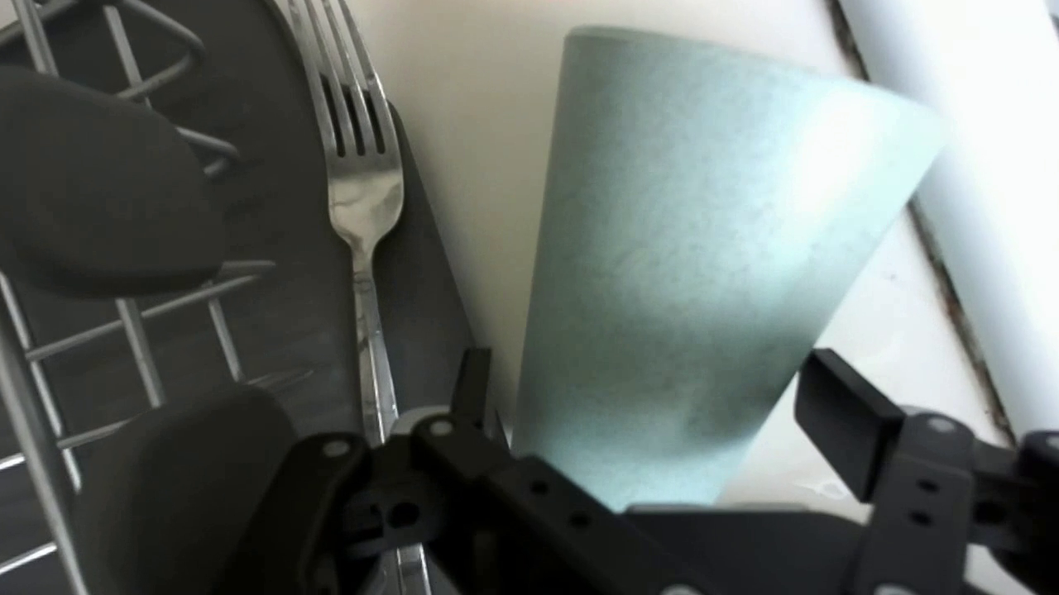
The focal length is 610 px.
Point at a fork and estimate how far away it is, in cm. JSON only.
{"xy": [358, 130], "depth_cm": 19.7}
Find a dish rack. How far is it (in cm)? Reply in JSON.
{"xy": [53, 469], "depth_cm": 11.3}
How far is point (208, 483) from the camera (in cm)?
10.7
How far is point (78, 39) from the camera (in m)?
0.207
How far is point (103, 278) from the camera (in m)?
0.105
